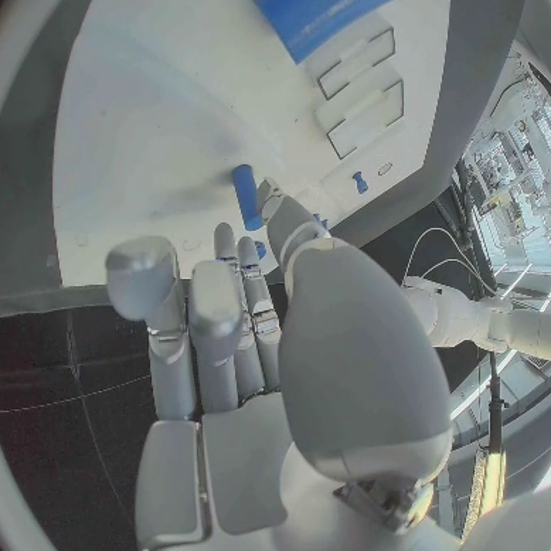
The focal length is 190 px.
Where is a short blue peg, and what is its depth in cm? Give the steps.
Pixel: (245, 197)
Edges: (240, 166), (254, 230)
Size in pixels = √((254 - 240)² + (230 - 166)²) = 66 px
Actual size ≈ 4.4 cm
Depth = focal length × actual size / size in pixels = 190 × 4.4 / 66 = 12.7 cm
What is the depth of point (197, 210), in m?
0.164
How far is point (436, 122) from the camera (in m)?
0.186
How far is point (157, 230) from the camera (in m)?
0.154
